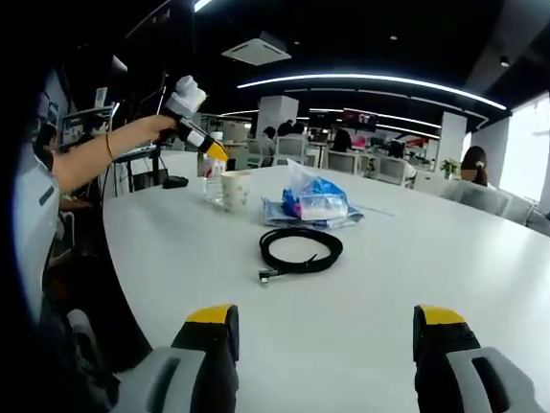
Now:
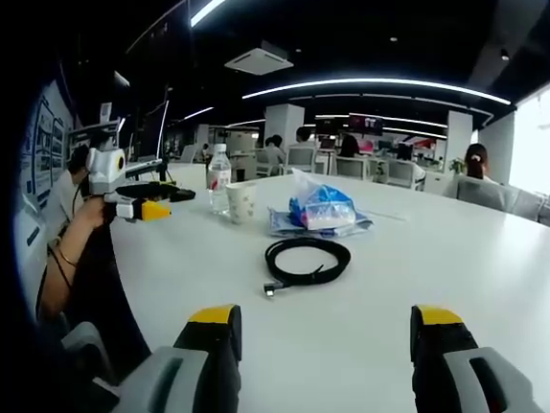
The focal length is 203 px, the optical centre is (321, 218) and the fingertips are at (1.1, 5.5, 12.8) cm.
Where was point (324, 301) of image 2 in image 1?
[318, 290]
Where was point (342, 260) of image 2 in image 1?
[335, 250]
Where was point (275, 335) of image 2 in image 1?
[271, 323]
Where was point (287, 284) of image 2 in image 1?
[282, 271]
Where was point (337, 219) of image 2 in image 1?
[330, 211]
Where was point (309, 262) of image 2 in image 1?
[303, 251]
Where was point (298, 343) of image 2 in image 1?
[294, 330]
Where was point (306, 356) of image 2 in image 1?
[302, 344]
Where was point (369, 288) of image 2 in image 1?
[361, 279]
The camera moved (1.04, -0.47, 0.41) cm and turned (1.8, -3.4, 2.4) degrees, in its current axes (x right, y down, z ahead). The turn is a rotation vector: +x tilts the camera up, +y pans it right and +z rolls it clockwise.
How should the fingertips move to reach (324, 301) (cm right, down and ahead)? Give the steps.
Match in image 1: (318, 290)
Lens distortion: small
With the camera's turn undone = (318, 290) rotated by (-1.8, 3.4, -2.4) degrees = (333, 297)
Shift in x = 333 − 324 = 9 px, too small to triangulate
Estimated depth ≈ 22.7 cm
Right of the camera ≈ 0.4 cm
Down from the camera ≈ 9.9 cm
From the fingertips = (right, down, depth) − fingertips = (0.4, 9.9, 22.7) − (1.1, 5.5, 12.8) = (-0.7, 4.4, 9.9) cm
Between the fingers? no
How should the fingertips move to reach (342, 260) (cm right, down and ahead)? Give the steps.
Match in image 1: (335, 250)
Lens distortion: small
With the camera's turn undone = (335, 250) rotated by (-1.8, 3.4, -2.4) degrees = (349, 256)
Shift in x = 349 − 342 = 7 px, too small to triangulate
Estimated depth ≈ 29.9 cm
Right of the camera ≈ 3.3 cm
Down from the camera ≈ 6.3 cm
From the fingertips = (right, down, depth) − fingertips = (3.3, 6.3, 29.9) − (1.1, 5.5, 12.8) = (2.2, 0.8, 17.1) cm
Between the fingers? no
